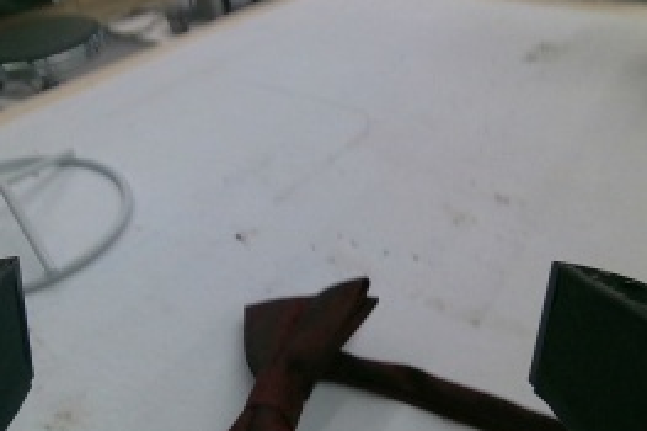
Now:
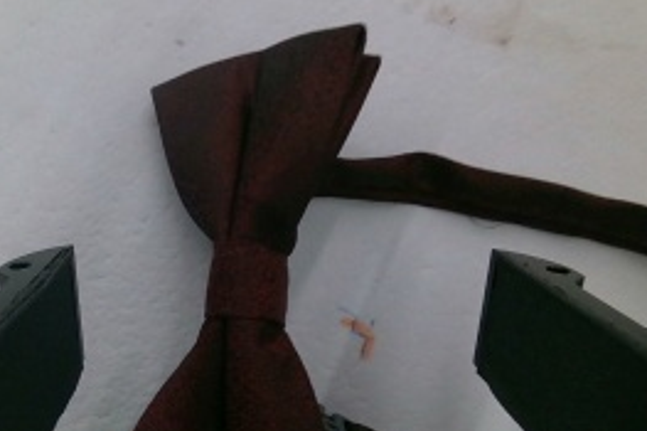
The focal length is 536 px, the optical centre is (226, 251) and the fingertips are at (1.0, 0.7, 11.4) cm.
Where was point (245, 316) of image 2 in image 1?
[269, 406]
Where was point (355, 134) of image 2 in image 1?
[367, 354]
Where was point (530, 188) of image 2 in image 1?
[482, 400]
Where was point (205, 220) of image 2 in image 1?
[257, 363]
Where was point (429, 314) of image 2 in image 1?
out of view
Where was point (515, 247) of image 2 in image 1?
out of view
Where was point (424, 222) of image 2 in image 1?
[408, 415]
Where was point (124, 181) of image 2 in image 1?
[214, 353]
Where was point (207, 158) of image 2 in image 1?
[267, 335]
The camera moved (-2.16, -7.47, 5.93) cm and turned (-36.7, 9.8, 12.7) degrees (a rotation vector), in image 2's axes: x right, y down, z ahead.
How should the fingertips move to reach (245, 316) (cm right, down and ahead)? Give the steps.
Match in image 1: (269, 406)
Lens distortion: small
Corrected for the turn = (269, 406) rotated by (36.7, -9.8, -12.7) degrees = (168, 49)
Disparity in y = 49 - 316 = -267 px
Pixels from centre = 49 - 251 = -202 px
Depth = (focal length * move down - pixels from centre * move ahead) / disparity = (536 * (-7.47) - (-202) * 5.93) / (-267) = (-4003.92 - (-1197.86)) / (-267) = -2806.06 / (-267) = 10.5 cm
Right of the camera = (x - centre x) * depth / focal length = (245 - 226) * 10.5 / 536 = 0.4 cm
Down from the camera = (y - centre y) * depth / focal length = (316 - 251) * 10.5 / 536 = 1.3 cm
From the fingertips = (right, down, depth) - fingertips = (0.4, 1.3, 10.5) - (1.0, 0.7, 11.4) = (-0.6, 0.6, -0.9) cm
Between the fingers? yes
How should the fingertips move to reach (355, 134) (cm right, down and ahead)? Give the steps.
Match in image 1: (367, 354)
Lens distortion: small
Corrected for the turn = (367, 354) rotated by (36.7, -9.8, -12.7) degrees = (259, -31)
Disparity in y = -31 - 134 = -165 px
Pixels from centre = -31 - 251 = -282 px
Depth = (focal length * move down - pixels from centre * move ahead) / disparity = (536 * (-7.47) - (-282) * 5.93) / (-165) = (-4003.92 - (-1672.26)) / (-165) = -2331.66 / (-165) = 14.1 cm
Right of the camera = (x - centre x) * depth / focal length = (355 - 226) * 14.1 / 536 = 3.4 cm
Down from the camera = (y - centre y) * depth / focal length = (134 - 251) * 14.1 / 536 = -3.1 cm
From the fingertips = (right, down, depth) - fingertips = (3.4, -3.1, 14.1) - (1.0, 0.7, 11.4) = (2.4, -3.8, 2.7) cm
Between the fingers? no
